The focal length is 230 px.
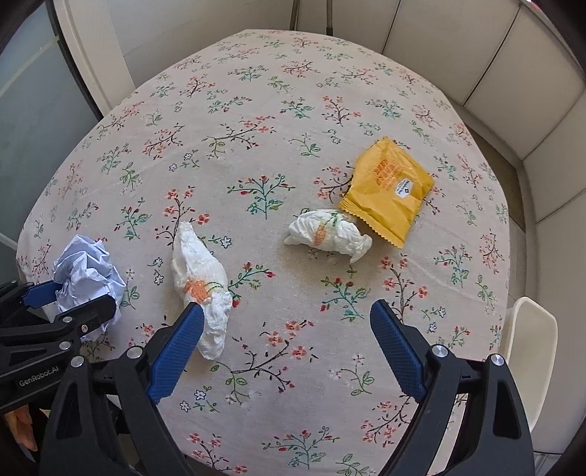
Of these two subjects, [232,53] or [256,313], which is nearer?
[256,313]

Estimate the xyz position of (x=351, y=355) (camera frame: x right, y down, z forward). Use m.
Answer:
(0.045, 0.088, 0.153)

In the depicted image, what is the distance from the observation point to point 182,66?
0.280 meters

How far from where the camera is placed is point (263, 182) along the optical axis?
20.1 centimetres

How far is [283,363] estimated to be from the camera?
147 millimetres

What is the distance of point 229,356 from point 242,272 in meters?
0.065

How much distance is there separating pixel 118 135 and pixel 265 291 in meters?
0.278

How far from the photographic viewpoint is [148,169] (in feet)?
0.651

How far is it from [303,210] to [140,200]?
0.515ft

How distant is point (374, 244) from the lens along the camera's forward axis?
7.39 inches

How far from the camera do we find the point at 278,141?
221mm

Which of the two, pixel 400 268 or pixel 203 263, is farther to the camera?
pixel 400 268

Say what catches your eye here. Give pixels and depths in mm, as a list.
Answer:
- yellow wrapper (388, 191): 190 mm

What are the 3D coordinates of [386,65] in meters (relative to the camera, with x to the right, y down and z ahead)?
(0.173, -0.317, 0.308)

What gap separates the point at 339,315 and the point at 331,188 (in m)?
0.111

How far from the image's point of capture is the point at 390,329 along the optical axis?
0.288ft

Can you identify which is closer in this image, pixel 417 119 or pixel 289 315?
pixel 289 315

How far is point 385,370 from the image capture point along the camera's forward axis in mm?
150
